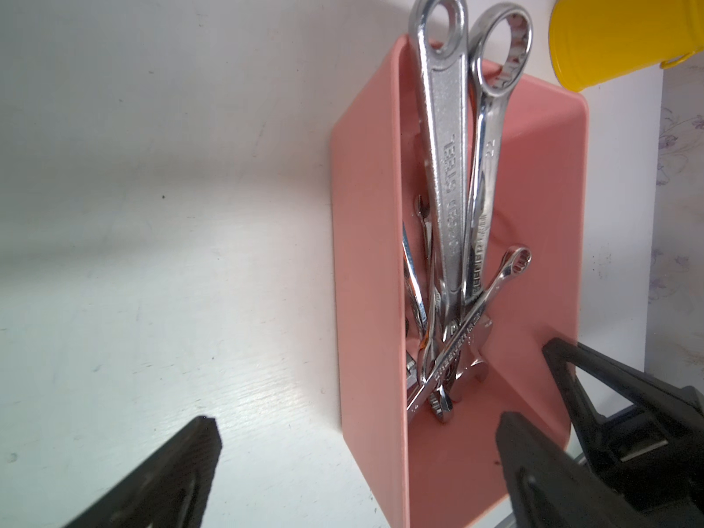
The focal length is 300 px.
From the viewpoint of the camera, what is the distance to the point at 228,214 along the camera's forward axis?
0.557 ft

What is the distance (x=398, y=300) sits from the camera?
0.12m

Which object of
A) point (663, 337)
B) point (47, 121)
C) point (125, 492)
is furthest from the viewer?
point (663, 337)

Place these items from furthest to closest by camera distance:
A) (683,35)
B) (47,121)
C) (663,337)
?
1. (663,337)
2. (683,35)
3. (47,121)

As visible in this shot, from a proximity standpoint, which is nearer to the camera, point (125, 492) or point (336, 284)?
point (125, 492)

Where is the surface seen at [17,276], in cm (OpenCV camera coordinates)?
(-14.4, 0.5, 13.2)

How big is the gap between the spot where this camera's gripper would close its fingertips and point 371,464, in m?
0.09

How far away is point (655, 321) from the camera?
21.84 inches

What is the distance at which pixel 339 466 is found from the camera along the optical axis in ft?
0.73

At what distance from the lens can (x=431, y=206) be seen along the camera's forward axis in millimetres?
167

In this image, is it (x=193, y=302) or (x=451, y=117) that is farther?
(x=193, y=302)

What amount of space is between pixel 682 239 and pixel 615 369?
0.54m

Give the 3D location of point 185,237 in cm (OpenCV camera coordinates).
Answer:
(-8.9, -1.3, 16.1)

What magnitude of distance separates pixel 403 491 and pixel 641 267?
55.7 cm

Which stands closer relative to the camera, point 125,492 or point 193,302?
point 125,492

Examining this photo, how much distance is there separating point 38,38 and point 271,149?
0.10 metres

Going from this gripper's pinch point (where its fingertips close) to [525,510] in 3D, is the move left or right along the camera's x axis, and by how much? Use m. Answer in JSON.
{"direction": "right", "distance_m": 0.045}

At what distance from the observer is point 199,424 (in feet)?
0.29

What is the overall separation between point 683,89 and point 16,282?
2.740 ft

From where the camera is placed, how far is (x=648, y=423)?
180 mm

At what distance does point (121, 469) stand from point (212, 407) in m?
0.05

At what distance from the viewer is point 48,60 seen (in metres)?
0.13

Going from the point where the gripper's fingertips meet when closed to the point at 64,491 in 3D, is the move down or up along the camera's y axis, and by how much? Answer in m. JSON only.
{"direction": "down", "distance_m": 0.054}

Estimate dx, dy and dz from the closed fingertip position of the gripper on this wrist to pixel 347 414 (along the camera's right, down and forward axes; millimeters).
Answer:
(-6, 46, 106)

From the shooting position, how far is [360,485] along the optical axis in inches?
9.22

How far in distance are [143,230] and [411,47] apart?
5.95 inches

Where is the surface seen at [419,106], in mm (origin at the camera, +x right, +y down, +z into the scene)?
(32, -71, 140)
